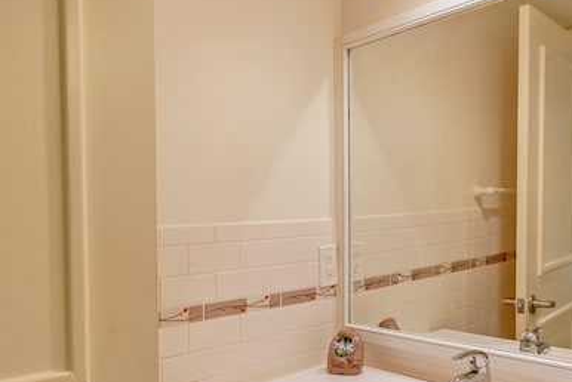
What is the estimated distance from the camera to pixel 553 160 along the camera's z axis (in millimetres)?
1319

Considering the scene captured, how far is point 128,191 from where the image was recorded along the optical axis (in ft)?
2.80

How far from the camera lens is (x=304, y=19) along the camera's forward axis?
1.59m

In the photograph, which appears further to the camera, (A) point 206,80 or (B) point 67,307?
(A) point 206,80

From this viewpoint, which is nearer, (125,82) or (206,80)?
(125,82)

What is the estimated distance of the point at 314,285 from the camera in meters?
1.59

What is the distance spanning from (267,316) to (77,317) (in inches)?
28.9

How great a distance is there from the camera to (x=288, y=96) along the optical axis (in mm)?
1549

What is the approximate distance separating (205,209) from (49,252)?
58cm

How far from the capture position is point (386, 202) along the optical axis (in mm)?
1675

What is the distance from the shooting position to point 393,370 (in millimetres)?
1536

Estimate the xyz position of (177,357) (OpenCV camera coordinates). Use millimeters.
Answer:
(-278, 424, 1273)

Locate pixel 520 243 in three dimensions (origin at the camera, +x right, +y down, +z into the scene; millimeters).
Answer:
(638, 144, 1397)

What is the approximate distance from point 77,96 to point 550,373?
1184 millimetres

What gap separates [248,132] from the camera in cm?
144

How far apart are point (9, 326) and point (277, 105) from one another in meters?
0.98

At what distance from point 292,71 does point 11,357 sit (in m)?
1.11

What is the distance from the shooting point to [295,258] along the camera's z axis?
1542 mm

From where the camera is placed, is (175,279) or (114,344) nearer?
(114,344)

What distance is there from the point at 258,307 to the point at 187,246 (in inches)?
11.5

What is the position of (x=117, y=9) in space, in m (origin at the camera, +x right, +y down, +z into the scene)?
(-0.28, -0.30, 0.84)
